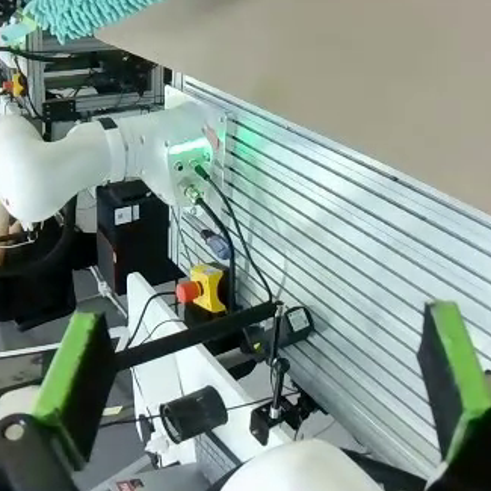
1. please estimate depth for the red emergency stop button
1.003 metres.
